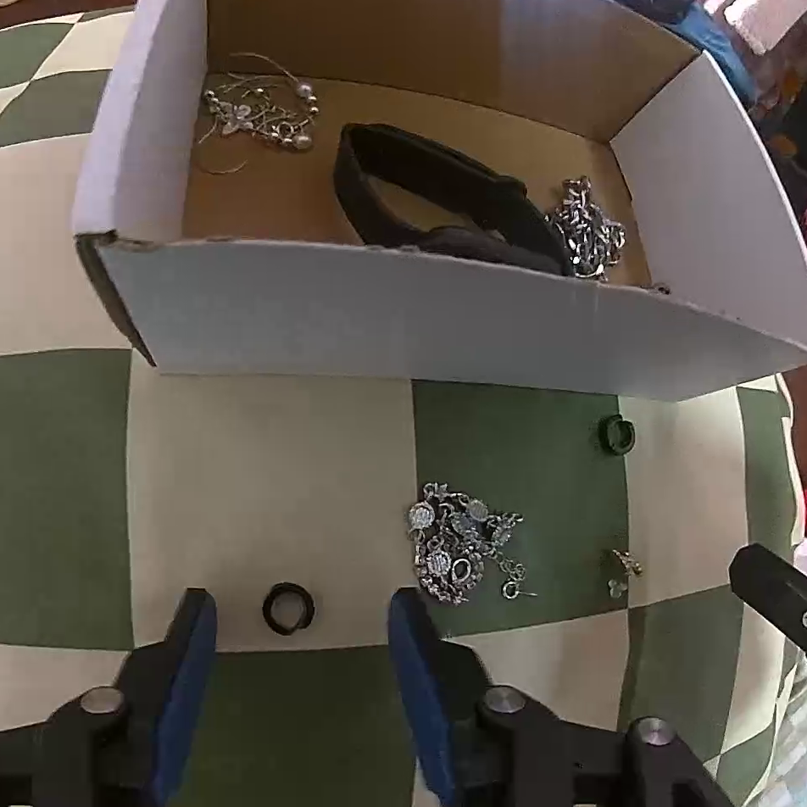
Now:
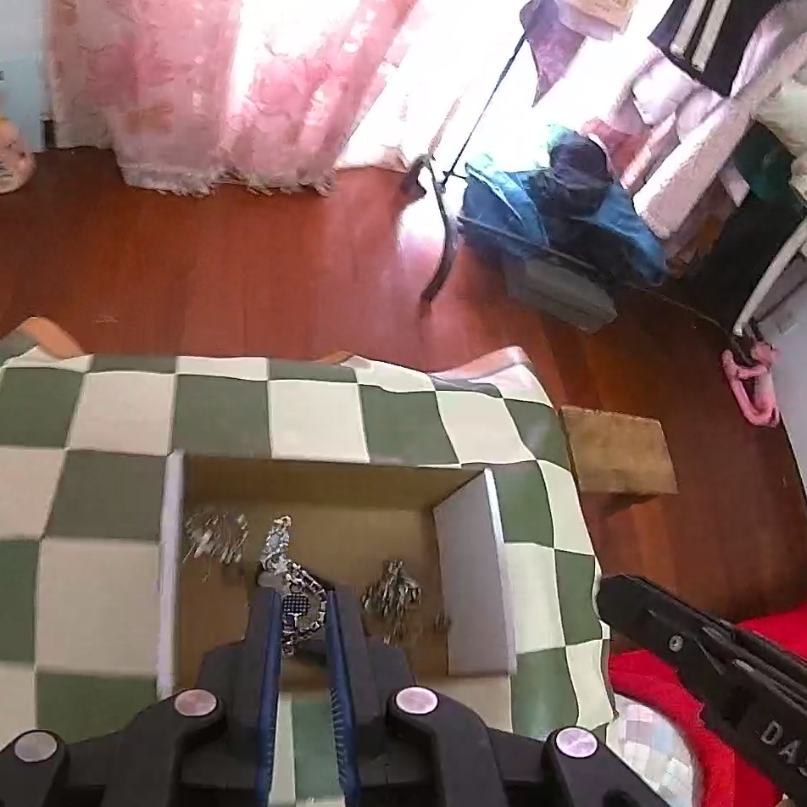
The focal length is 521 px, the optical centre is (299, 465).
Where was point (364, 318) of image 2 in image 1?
hidden
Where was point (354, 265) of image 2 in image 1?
hidden
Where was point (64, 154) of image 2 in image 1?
out of view
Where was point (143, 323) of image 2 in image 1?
hidden
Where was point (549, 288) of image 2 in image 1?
hidden
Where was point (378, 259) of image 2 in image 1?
hidden
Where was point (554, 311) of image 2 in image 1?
hidden
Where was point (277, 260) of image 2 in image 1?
hidden
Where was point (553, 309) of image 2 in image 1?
hidden
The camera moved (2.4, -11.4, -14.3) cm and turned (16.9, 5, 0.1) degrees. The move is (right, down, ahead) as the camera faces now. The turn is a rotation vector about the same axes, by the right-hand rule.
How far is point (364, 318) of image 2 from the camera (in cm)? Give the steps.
Same point in image 1: hidden, so can't triangulate
Depth ≈ 104.8 cm
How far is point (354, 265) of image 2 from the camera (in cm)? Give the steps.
Same point in image 1: hidden, so can't triangulate
Depth ≈ 110.9 cm
